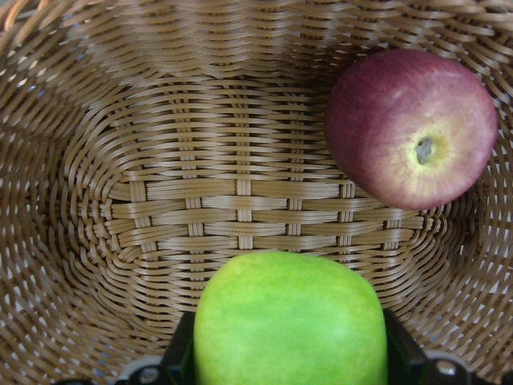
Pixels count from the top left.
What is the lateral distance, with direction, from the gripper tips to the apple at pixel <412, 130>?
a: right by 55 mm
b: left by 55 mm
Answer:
a
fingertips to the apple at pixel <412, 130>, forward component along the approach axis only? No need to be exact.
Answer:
12 mm.
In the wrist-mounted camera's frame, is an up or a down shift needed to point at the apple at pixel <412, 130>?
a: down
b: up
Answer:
b
